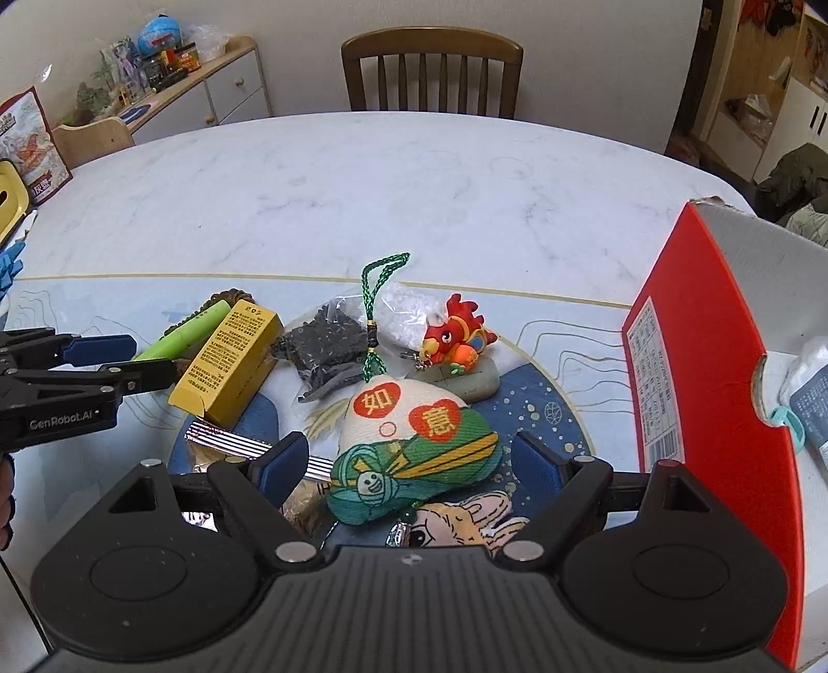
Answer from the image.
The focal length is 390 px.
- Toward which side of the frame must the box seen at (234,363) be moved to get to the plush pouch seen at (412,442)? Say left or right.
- right
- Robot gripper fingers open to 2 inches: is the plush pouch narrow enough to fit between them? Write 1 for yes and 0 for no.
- 0
